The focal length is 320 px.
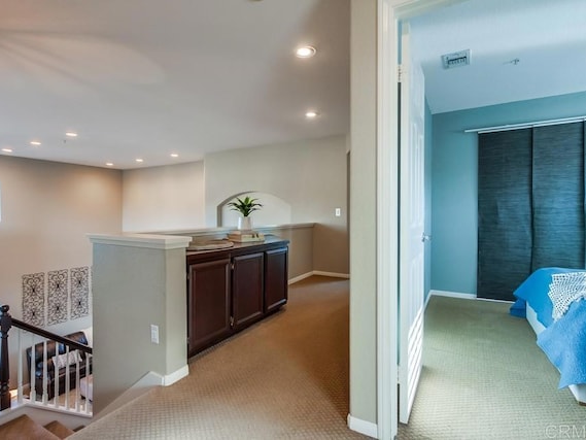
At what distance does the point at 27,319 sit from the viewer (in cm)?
687

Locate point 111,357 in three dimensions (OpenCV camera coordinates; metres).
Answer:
(-1.46, 1.11, 2.49)

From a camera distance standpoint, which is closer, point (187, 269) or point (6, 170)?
point (187, 269)

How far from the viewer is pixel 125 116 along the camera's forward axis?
162 inches

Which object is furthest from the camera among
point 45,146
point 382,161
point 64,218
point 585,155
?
point 64,218

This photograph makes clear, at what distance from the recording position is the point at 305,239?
17.3 ft

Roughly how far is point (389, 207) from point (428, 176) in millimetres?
2645

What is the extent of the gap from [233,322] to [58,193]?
736 centimetres

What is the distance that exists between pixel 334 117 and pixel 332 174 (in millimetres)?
1219

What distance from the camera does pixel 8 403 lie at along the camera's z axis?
2746 mm

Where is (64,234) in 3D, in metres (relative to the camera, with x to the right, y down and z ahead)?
(-5.77, 0.36, 7.73)

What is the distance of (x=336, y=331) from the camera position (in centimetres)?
306

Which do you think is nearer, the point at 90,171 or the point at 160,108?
the point at 160,108

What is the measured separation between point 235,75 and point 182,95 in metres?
0.81

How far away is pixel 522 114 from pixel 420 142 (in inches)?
102

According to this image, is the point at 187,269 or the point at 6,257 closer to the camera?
the point at 187,269

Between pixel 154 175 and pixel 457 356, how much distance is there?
26.8 ft

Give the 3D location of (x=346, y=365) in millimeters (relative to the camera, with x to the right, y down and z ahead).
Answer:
(395, 1081, 2370)

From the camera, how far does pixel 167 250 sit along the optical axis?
6.99ft

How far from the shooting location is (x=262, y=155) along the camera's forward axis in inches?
237

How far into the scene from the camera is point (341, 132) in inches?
201

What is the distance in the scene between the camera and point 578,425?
1.77 m

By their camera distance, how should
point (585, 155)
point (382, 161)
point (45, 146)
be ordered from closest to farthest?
point (382, 161) → point (585, 155) → point (45, 146)
